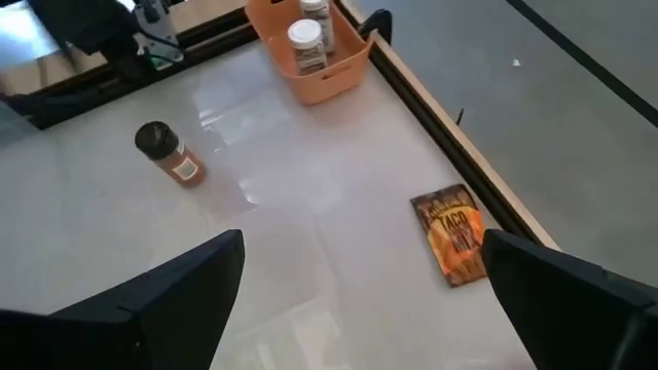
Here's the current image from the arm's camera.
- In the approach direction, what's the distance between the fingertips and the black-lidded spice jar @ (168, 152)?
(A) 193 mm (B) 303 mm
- B
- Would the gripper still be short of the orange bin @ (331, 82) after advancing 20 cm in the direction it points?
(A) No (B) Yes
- B
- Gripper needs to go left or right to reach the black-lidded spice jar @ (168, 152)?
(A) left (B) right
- A
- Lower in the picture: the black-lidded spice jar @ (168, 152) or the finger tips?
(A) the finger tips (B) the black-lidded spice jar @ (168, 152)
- A
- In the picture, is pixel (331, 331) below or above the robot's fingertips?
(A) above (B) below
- B
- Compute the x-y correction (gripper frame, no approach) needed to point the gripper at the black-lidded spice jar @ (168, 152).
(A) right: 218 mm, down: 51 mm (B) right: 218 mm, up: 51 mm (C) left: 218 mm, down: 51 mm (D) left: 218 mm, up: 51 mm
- C
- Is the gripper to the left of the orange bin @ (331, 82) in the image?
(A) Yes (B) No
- B
